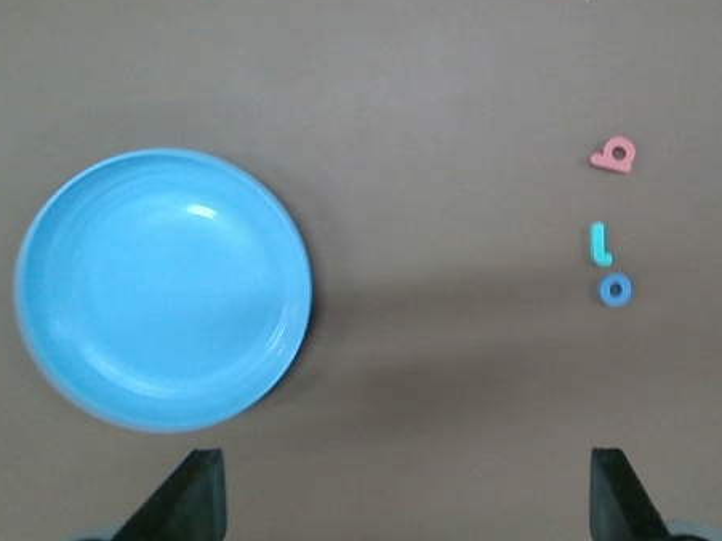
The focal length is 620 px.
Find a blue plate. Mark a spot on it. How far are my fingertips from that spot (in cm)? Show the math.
Where the fingertips would meet: pixel (409, 462), depth: about 16.4 cm
Blue plate: pixel (164, 296), depth: about 44.6 cm
Ahead = object depth - fingertip depth = 44.6 - 16.4 = 28.2 cm
Right of the fingertips: about -19.5 cm
Down from the fingertips: about -1.2 cm
Straight-line distance = sqrt(ahead^2 + right^2 + down^2) = sqrt(28.2^2 + (-19.5)^2 + (-1.2)^2) = 34.3 cm
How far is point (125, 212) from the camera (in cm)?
43.9
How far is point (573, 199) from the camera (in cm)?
47.6
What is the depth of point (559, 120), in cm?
47.1
